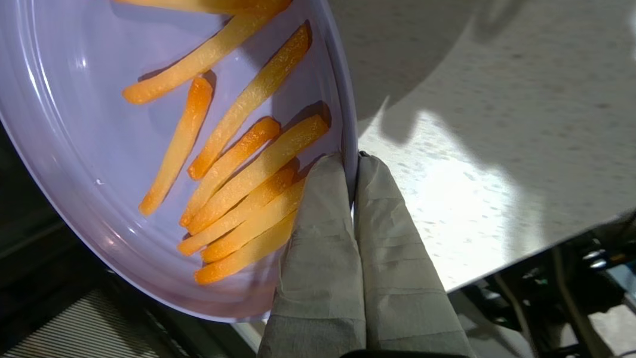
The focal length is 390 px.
Q1. Locate a plate and estimate the distance from the camera (centimeters). It may not be in the frame, in which case answer 'skip'.
A1. 58,90, 18.5 centimeters

Q2. Quick sanity check: the surface at 274,73 more than 6 centimeters out from the camera? Reply YES or NO.
A2. YES

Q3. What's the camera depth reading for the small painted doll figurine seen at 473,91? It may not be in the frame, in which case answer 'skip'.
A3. skip

